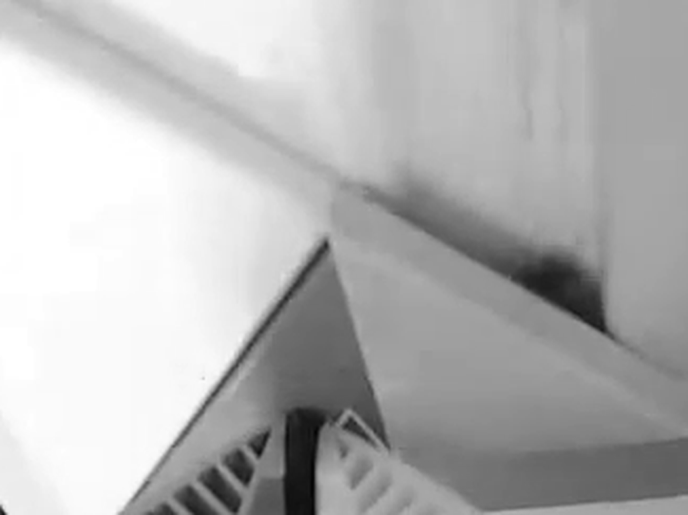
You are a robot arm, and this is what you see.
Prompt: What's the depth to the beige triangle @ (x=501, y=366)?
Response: ~0.117 m

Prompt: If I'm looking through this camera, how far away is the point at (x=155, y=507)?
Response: ~0.106 m

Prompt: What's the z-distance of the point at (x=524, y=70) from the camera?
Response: ~0.102 m

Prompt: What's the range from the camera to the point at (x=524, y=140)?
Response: ~0.107 m

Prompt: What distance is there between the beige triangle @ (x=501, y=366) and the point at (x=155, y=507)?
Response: ~0.044 m

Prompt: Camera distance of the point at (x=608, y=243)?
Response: ~0.111 m

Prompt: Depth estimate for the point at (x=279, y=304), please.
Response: ~0.119 m

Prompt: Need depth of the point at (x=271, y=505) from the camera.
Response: ~0.112 m

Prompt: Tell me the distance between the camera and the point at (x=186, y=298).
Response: ~0.119 m

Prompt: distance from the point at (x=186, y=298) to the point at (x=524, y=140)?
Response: ~0.045 m

